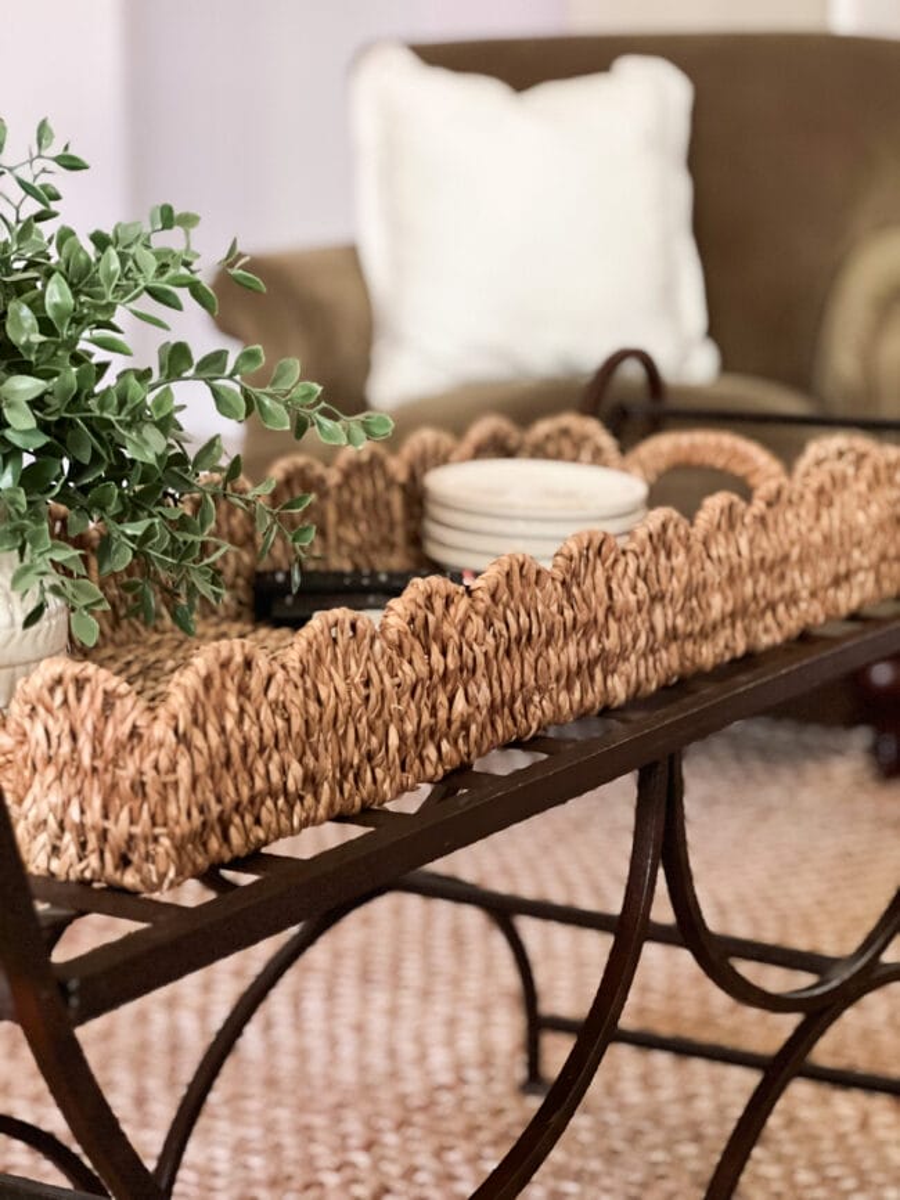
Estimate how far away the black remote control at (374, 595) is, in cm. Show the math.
Edges: (251, 593), (470, 586)
True size across the view ≈ 15.5 cm
Size in the image = √((470 − 251)² + (593 − 586)²) = 219 px
Focal length ≈ 1740 px
Distance from the camera = focal length × true size ÷ size in the image = 1740 × 15.5 ÷ 219 = 123.2 cm
